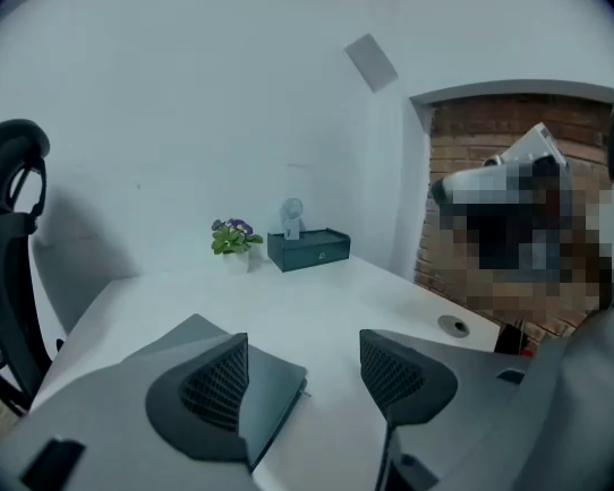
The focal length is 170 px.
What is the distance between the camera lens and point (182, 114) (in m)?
0.330

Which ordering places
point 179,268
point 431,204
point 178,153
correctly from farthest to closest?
point 431,204 > point 179,268 > point 178,153

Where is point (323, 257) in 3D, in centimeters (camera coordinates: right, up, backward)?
(4.9, -3.6, -50.8)

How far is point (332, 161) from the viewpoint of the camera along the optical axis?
0.581 meters

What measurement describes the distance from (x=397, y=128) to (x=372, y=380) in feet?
2.518

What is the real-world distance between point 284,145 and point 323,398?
60.0 cm

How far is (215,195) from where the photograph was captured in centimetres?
43.7

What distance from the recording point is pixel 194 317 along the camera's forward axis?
0.819 feet

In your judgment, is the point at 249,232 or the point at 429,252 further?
the point at 429,252

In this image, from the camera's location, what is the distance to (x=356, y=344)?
233mm

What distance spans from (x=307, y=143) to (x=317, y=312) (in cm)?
51.5

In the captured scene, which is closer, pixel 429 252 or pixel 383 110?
pixel 383 110

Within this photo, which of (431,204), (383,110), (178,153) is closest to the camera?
(178,153)

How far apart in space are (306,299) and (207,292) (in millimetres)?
220

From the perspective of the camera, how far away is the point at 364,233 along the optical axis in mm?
744

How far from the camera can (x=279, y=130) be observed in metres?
0.469

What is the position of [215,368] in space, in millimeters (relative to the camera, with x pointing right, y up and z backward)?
(-36, -49, -54)

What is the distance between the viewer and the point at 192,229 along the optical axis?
42.7 cm

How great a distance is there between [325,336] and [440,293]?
0.710 m

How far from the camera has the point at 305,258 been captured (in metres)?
0.478

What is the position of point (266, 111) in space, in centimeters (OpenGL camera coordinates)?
(-11.9, 40.5, -43.3)

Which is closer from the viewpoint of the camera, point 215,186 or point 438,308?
point 438,308

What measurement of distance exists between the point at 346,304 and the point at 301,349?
0.461 ft
